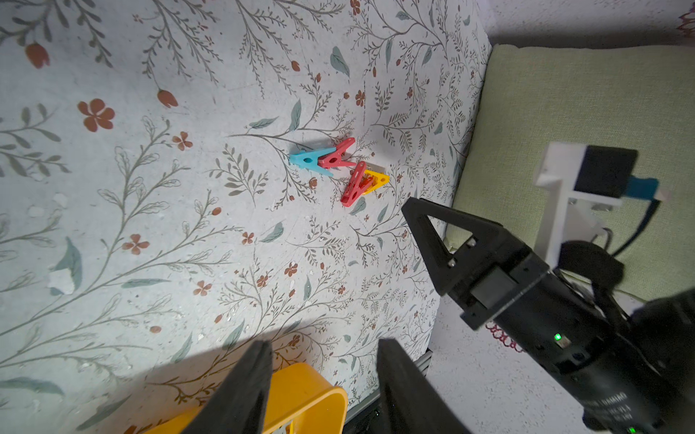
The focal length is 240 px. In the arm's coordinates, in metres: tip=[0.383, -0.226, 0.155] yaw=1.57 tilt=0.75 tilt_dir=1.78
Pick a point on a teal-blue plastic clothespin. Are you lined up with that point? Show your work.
Teal-blue plastic clothespin: at (305, 160)
Where the gripper would land if lowered vertically: (207, 233)
Gap right in the picture ≈ 0.098 m
Gap up in the picture ≈ 0.049 m
Picture right, in the arm's axes = (cos(yaw), sin(yaw)) = (cos(1.57), sin(1.57)) = (0.001, 1.000)
Picture up, in the arm's axes = (-sin(yaw), cos(yaw)) = (-1.000, 0.001)
Move = gap right * picture right + gap up * picture up = 0.098 * (0.001, 1.000) + 0.049 * (-1.000, 0.001) = (-0.049, 0.098) m
Goal = tip + move = (0.383, -0.226) + (-0.049, 0.098) = (0.334, -0.128) m
Distance to move = sqrt((-0.049)^2 + 0.098^2) = 0.110 m
Lined up (within 0.02 m)? 0.110 >= 0.02, so no
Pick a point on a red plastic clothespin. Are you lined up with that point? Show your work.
Red plastic clothespin: at (331, 160)
Where the gripper would land if lowered vertically: (207, 233)
Gap right in the picture ≈ 0.133 m
Gap up in the picture ≈ 0.046 m
Picture right, in the arm's axes = (cos(yaw), sin(yaw)) = (cos(1.57), sin(1.57)) = (0.001, 1.000)
Picture up, in the arm's axes = (-sin(yaw), cos(yaw)) = (-1.000, 0.001)
Move = gap right * picture right + gap up * picture up = 0.133 * (0.001, 1.000) + 0.046 * (-1.000, 0.001) = (-0.046, 0.133) m
Goal = tip + move = (0.383, -0.226) + (-0.046, 0.133) = (0.337, -0.093) m
Distance to move = sqrt((-0.046)^2 + 0.133^2) = 0.141 m
Lined up (within 0.02 m)? 0.141 >= 0.02, so no
